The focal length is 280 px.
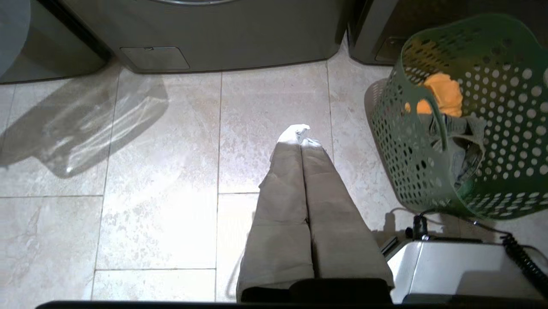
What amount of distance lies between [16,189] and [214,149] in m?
0.59

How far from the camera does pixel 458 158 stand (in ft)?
2.23

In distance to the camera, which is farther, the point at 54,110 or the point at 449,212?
the point at 54,110

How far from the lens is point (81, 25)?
2.437 feet

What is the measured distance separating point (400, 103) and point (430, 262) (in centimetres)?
31.2

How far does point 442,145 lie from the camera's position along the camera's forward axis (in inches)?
18.46

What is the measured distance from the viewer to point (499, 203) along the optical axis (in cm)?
57.9

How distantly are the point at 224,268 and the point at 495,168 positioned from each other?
731 mm

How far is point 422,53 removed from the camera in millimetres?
636

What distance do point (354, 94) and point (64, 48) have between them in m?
0.83

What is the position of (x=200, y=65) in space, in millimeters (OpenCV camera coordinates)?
(-223, -275, 842)

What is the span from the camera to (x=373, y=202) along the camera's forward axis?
0.78 m

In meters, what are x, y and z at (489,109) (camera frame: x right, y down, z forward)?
(0.519, -0.115, 0.669)

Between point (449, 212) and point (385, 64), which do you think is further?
point (385, 64)

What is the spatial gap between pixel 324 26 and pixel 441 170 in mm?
459

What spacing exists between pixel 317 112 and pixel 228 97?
278 mm

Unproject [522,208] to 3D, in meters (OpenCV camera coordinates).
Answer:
(0.450, 0.093, 0.501)

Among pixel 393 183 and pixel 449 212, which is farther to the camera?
pixel 393 183

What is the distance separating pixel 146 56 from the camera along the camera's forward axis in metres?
0.78

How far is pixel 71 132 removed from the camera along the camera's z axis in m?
0.85

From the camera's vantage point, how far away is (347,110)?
2.793 feet
